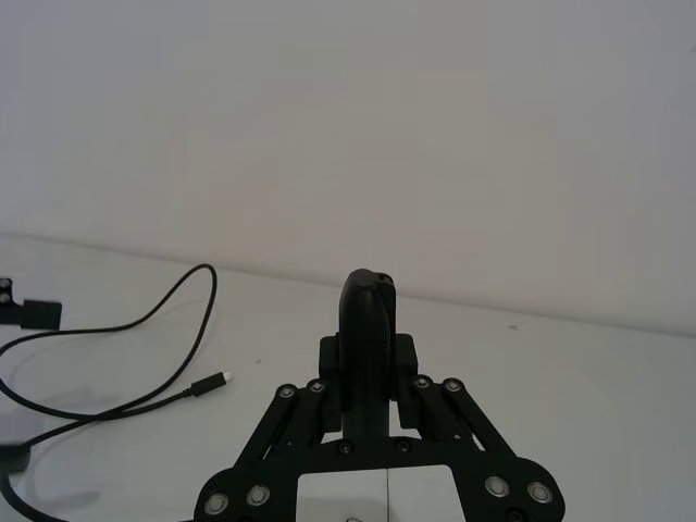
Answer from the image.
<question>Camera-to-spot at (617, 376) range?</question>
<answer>45.9 centimetres</answer>
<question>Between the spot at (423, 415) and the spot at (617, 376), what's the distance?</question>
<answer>41.9 centimetres</answer>
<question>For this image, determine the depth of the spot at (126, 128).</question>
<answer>57.4 centimetres</answer>
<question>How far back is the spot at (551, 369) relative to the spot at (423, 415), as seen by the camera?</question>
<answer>32.2 centimetres</answer>
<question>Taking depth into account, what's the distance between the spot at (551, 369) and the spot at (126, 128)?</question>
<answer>61.2 centimetres</answer>
